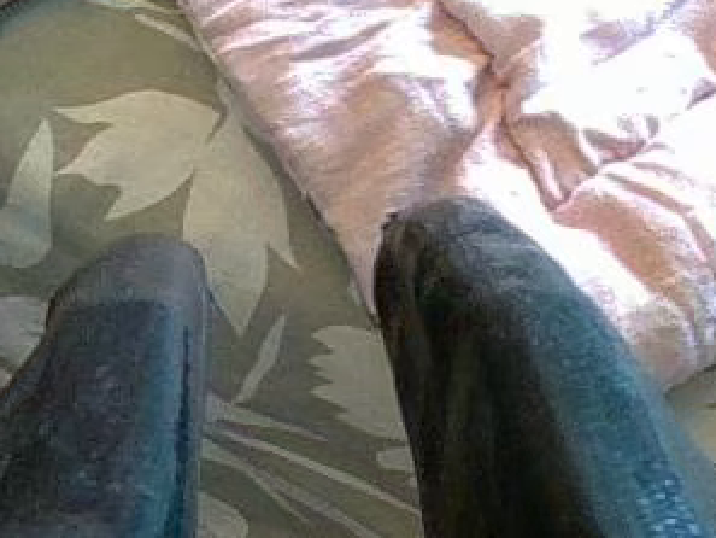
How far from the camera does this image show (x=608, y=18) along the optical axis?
0.711ft

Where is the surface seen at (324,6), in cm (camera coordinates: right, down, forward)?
(-0.8, -5.9, 22.6)

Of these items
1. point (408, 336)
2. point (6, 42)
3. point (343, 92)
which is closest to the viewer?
point (408, 336)

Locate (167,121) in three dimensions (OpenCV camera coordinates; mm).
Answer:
(-49, -37, 243)

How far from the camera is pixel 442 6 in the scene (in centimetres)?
22.0

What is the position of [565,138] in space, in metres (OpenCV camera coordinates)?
(0.042, -0.026, 0.204)

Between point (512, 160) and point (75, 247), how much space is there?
12.4cm

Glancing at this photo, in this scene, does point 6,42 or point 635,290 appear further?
point 6,42

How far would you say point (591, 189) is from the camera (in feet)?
0.649

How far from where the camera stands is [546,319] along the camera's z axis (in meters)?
0.073

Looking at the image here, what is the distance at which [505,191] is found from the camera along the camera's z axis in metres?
0.202

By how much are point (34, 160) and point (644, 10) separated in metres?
0.155

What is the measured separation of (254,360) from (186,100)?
6.9 cm

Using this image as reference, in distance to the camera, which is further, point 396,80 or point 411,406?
point 396,80

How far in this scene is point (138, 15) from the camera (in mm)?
248

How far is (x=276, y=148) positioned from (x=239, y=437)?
3.93 inches

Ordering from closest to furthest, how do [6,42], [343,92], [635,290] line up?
1. [635,290]
2. [343,92]
3. [6,42]

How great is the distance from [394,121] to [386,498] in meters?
0.112

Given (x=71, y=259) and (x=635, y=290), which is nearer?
(x=635, y=290)

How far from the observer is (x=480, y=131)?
20.9 cm

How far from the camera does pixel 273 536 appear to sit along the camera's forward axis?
33.4cm

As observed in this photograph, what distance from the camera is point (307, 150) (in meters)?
0.222
